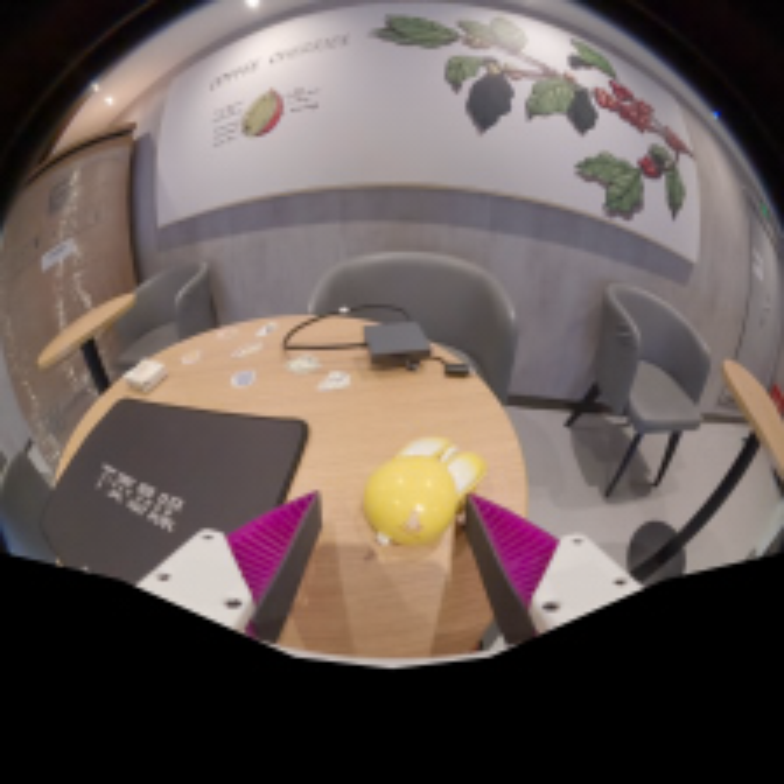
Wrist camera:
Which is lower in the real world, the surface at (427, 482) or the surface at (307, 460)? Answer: surface at (307, 460)
